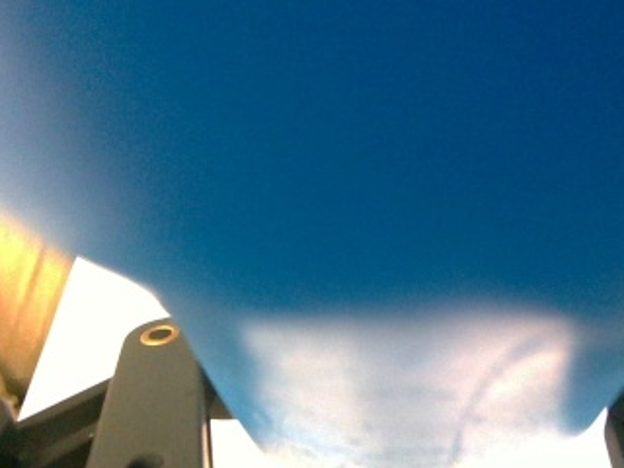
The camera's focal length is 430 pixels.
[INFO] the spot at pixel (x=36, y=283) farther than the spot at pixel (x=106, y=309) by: 6.0 in
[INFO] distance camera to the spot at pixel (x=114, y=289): 8.0 in
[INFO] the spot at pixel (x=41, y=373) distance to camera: 7.1 in
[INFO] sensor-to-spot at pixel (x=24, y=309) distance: 13.7 in
